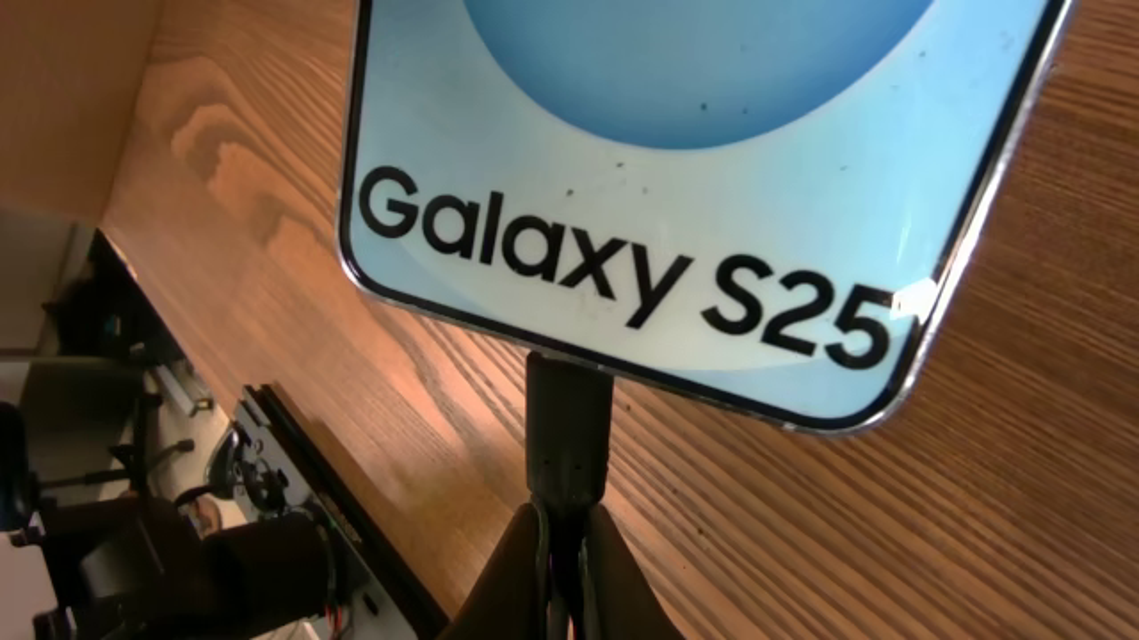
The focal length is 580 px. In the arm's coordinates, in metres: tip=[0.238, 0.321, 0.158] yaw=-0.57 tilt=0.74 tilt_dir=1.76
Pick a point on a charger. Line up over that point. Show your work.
Charger: at (570, 427)
Where the gripper would land: (782, 432)
Offset right in the picture ≈ 0.008 m, ignoring height (the point only appears left of the landing spot because of the viewpoint)
Offset up in the picture ≈ 0.018 m
Picture right, in the arm's axes = (cos(yaw), sin(yaw)) = (cos(-0.57), sin(-0.57)) = (0.842, -0.540)
Picture up, in the arm's axes = (-sin(yaw), cos(yaw)) = (0.540, 0.842)
Move = offset right × picture right + offset up × picture up = 0.008 × (0.842, -0.540) + 0.018 × (0.540, 0.842) = (0.016, 0.011) m
New position = tip + move = (0.238, 0.321) + (0.016, 0.011) = (0.254, 0.332) m
Length of the move = √(0.016² + 0.011²) = 0.019 m
Lined up before moving (within 0.02 m)? 0.019 < 0.02, so yes
